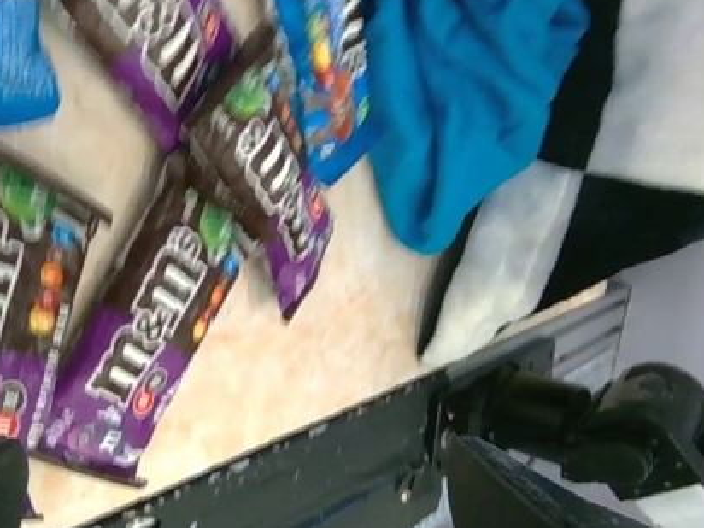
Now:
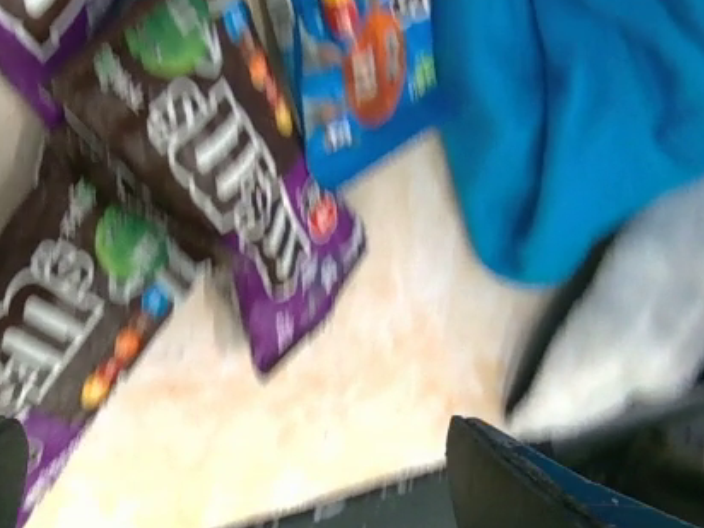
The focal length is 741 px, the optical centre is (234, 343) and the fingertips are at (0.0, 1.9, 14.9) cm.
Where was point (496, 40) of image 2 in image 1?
[404, 87]
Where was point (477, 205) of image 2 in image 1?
[395, 198]
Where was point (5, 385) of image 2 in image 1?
[154, 326]
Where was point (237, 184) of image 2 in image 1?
[280, 183]
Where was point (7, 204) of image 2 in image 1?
[141, 204]
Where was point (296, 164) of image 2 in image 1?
[305, 171]
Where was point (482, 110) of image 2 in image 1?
[398, 131]
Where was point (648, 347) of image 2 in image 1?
[508, 286]
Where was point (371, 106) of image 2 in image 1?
[341, 132]
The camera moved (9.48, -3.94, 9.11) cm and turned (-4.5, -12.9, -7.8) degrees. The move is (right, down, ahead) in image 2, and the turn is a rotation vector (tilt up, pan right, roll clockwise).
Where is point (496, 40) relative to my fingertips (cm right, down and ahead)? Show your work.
Match in image 1: (404, 87)
Lens distortion: small
Corrected for the turn = (404, 87) rotated by (4.5, 12.9, 7.8) degrees = (644, 34)
Shift in x = 644 - 496 = 148 px
Pixels from centre = 644 - 234 = 410 px
Depth = (focal length * move right - pixels from centre * move ahead) / shift = (741 * 9.48 - 410 * 9.11) / 148 = (7024.68 - 3735.1) / 148 = 3289.58 / 148 = 22.2 cm
Right of the camera = (x - centre x) * depth / focal length = (496 - 234) * 22.2 / 741 = 7.8 cm
Down from the camera = (y - centre y) * depth / focal length = (40 - 343) * 22.2 / 741 = -9.1 cm
From the fingertips = (right, down, depth) - fingertips = (7.8, -9.1, 22.2) - (0.0, 1.9, 14.9) = (7.8, -11.0, 7.3) cm
If I closed now, would that point be between the fingertips? no
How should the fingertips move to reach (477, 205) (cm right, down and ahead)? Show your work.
Match in image 1: (395, 198)
Lens distortion: small
Corrected for the turn = (395, 198) rotated by (4.5, 12.9, 7.8) degrees = (612, 159)
Shift in x = 612 - 477 = 135 px
Pixels from centre = 612 - 234 = 378 px
Depth = (focal length * move right - pixels from centre * move ahead) / shift = (741 * 9.48 - 378 * 9.11) / 135 = (7024.68 - 3443.58) / 135 = 3581.1 / 135 = 26.5 cm
Right of the camera = (x - centre x) * depth / focal length = (477 - 234) * 26.5 / 741 = 8.7 cm
Down from the camera = (y - centre y) * depth / focal length = (205 - 343) * 26.5 / 741 = -4.9 cm
From the fingertips = (right, down, depth) - fingertips = (8.7, -4.9, 26.5) - (0.0, 1.9, 14.9) = (8.7, -6.8, 11.6) cm
If I closed now, would that point be between the fingertips? no
